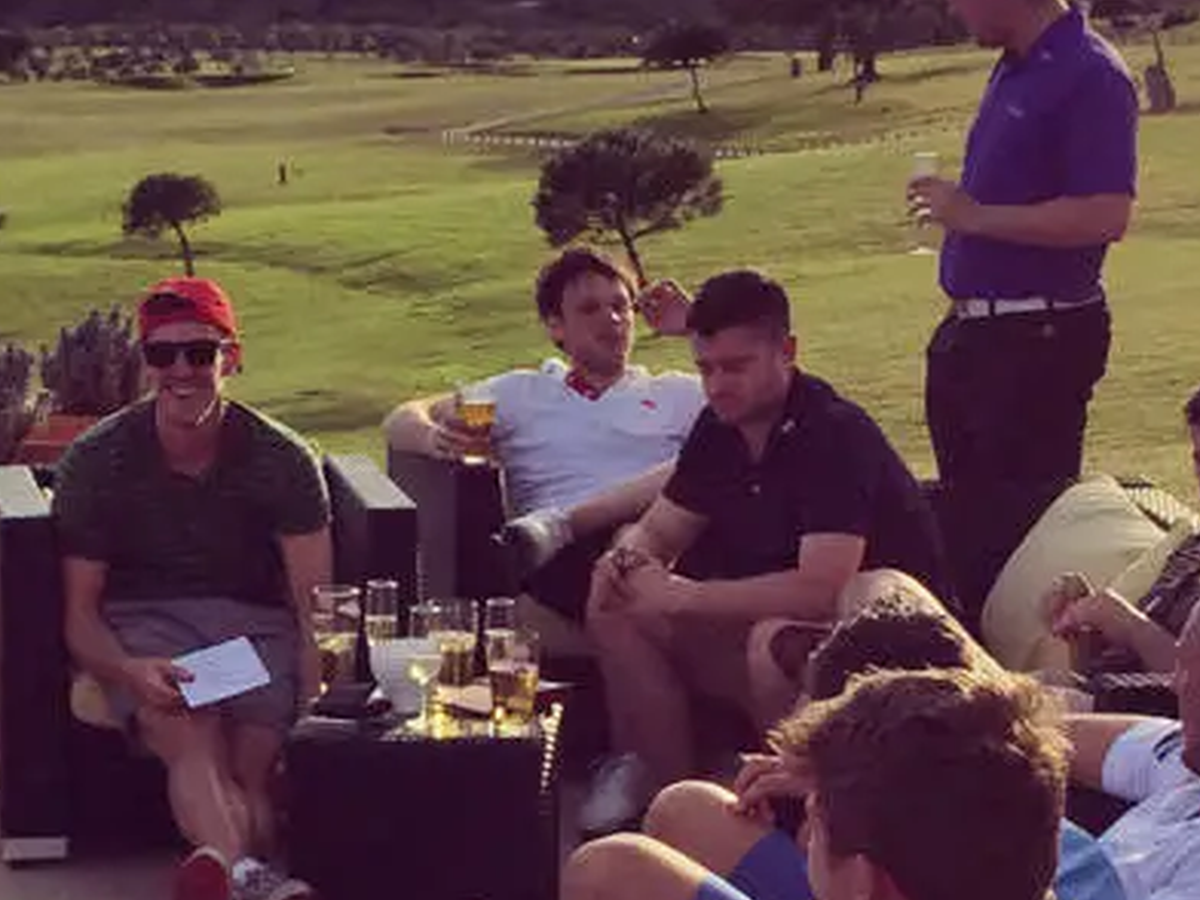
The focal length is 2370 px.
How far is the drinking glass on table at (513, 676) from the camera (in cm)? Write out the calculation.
Edge pixels: (513, 630), (513, 720)
Actual span: about 15.1 cm
Span in the image = 720 - 630 = 90 px
Depth = focal length * actual span / span in the image = 2370 * 15.1 / 90 = 397.6 cm
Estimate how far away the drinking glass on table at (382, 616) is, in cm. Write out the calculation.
Edge pixels: (377, 579), (379, 645)
Actual span: about 11.5 cm
Span in the image = sqrt((379 - 377)^2 + (645 - 579)^2) = 66 px
Depth = focal length * actual span / span in the image = 2370 * 11.5 / 66 = 413.0 cm
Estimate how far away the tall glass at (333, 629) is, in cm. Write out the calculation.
Edge pixels: (336, 584), (336, 686)
Actual span: about 17.8 cm
Span in the image = 686 - 584 = 102 px
Depth = focal length * actual span / span in the image = 2370 * 17.8 / 102 = 413.6 cm
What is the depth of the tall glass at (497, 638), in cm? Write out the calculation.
Edge pixels: (494, 596), (504, 669)
Actual span: about 12.2 cm
Span in the image = sqrt((504 - 494)^2 + (669 - 596)^2) = 74 px
Depth = focal length * actual span / span in the image = 2370 * 12.2 / 74 = 390.7 cm
